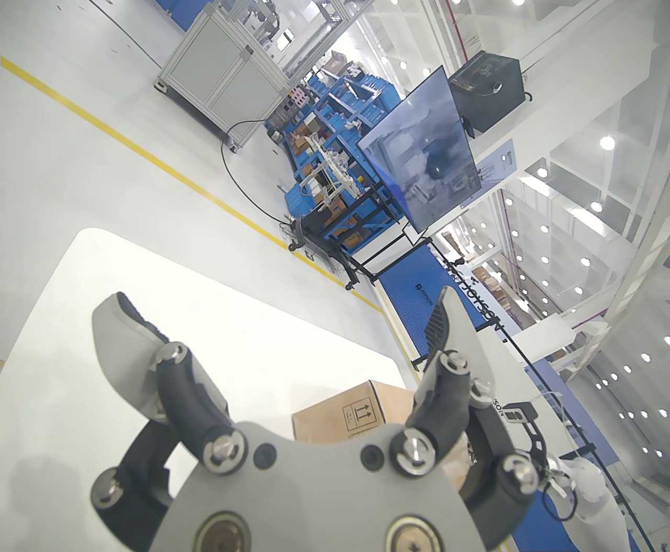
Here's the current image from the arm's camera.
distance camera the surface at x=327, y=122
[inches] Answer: ~167.3 in
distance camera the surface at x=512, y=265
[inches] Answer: ~223.9 in
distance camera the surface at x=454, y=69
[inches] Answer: ~157.4 in
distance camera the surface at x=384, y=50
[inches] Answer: ~193.7 in
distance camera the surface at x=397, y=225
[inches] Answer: ~134.2 in
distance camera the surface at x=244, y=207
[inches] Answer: ~87.9 in
